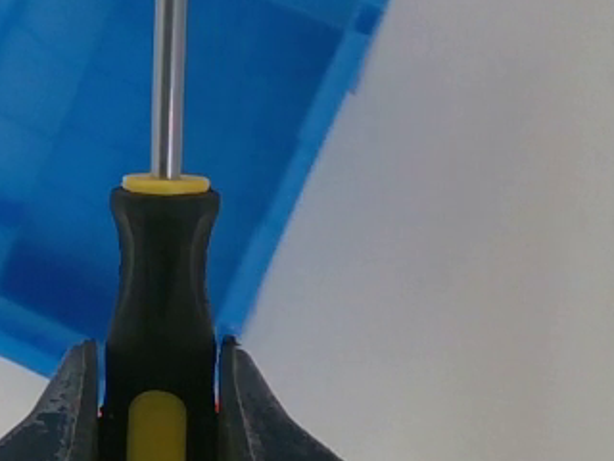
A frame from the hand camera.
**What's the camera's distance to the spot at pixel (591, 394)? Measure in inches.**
17.1in

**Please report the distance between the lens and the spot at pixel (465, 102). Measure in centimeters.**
44.2cm

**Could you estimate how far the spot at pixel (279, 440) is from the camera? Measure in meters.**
0.099m

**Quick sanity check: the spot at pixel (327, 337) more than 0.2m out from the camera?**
Yes

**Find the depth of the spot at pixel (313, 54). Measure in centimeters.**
44.0cm

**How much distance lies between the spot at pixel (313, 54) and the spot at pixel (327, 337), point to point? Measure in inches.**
5.8in

